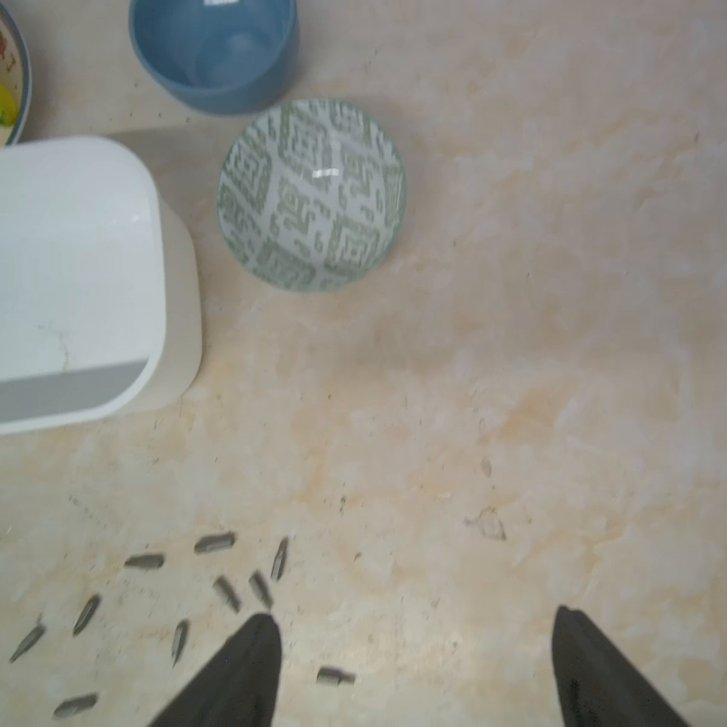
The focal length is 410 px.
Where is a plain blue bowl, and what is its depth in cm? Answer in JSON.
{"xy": [217, 49], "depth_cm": 32.1}
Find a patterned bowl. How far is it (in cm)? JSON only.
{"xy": [311, 190], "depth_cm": 29.6}
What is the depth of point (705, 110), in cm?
31.4
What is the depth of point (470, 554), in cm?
27.7
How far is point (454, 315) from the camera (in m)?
0.297
